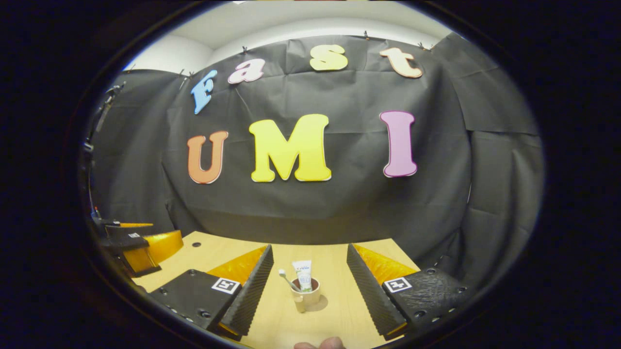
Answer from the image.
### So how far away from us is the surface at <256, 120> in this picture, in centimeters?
Roughly 63.8 centimeters.

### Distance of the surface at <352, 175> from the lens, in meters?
Roughly 0.600 meters.

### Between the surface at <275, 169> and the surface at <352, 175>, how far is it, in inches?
Roughly 12.5 inches.

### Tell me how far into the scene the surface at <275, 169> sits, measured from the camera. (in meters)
Roughly 0.643 meters.

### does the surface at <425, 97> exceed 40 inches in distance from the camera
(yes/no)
No.

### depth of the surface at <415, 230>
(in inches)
Roughly 23.0 inches.

